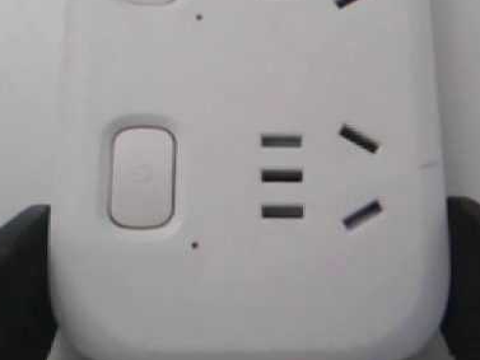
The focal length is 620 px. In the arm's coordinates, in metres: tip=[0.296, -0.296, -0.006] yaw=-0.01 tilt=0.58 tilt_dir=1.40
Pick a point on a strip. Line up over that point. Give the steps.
Strip: at (245, 83)
Where the gripper would land: (250, 272)
Error right in the image ≈ -0.002 m
Error up in the image ≈ 0.032 m
Image right, in the arm's axes = (cos(yaw), sin(yaw)) = (cos(-0.01), sin(-0.01)) = (1.000, -0.010)
Image up, in the arm's axes = (-sin(yaw), cos(yaw)) = (0.010, 1.000)
Move = error right × image right + error up × image up = -0.002 × (1.000, -0.010) + 0.032 × (0.010, 1.000) = (-0.002, 0.032) m
New position = tip + move = (0.296, -0.296) + (-0.002, 0.032) = (0.294, -0.264) m
Distance to move = √((-0.002)² + 0.032²) = 0.032 m
Lined up already (within 0.02 m)? 0.032 ≥ 0.02, so no
